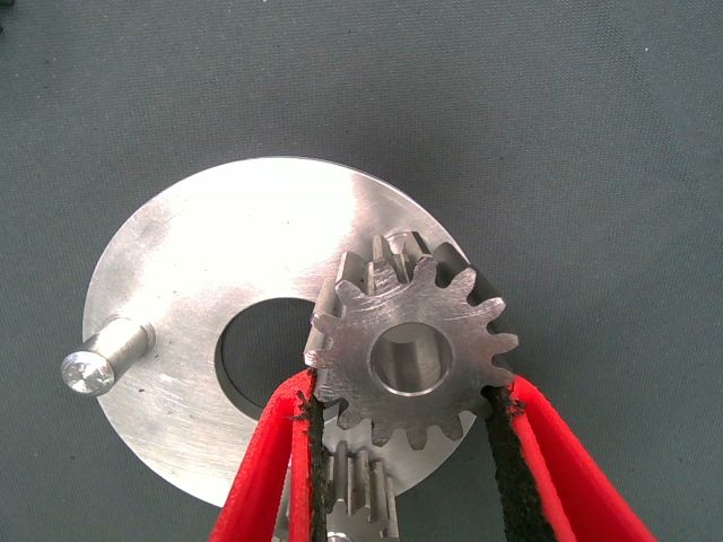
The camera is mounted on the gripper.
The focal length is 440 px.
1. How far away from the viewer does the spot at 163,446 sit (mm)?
156 millimeters
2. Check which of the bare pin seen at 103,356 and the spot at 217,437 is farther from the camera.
the spot at 217,437
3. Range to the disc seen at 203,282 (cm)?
13.6 centimeters
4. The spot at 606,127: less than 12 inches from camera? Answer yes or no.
yes
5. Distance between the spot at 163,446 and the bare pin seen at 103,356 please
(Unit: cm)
5.5 centimeters
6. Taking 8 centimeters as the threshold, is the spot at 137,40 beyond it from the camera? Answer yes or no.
yes
